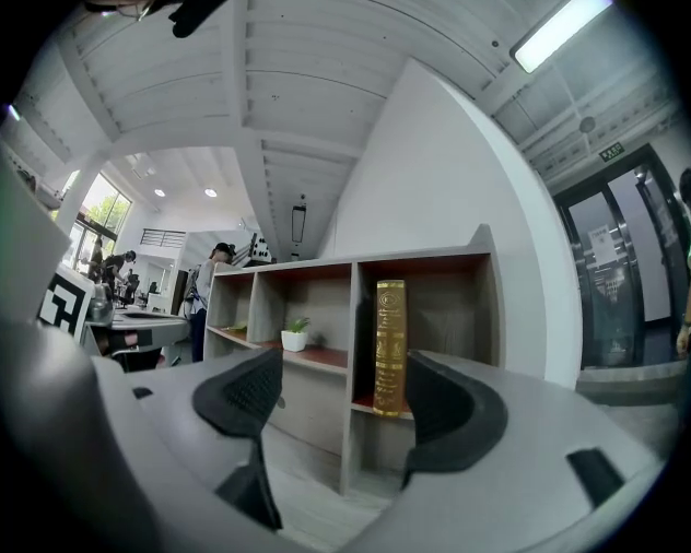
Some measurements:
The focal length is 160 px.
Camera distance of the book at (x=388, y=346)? The book at (x=388, y=346) sits 24.2 cm from the camera.
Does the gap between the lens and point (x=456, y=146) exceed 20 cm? yes
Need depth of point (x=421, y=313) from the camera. The distance from the camera to point (x=421, y=313) is 36.6 cm.
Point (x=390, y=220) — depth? The distance between the lens and point (x=390, y=220) is 80.4 cm.
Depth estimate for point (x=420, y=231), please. The range from the camera to point (x=420, y=231) is 58.4 cm.
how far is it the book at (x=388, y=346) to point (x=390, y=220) Taking depth into account, the book at (x=388, y=346) and point (x=390, y=220) are 71.0 cm apart.
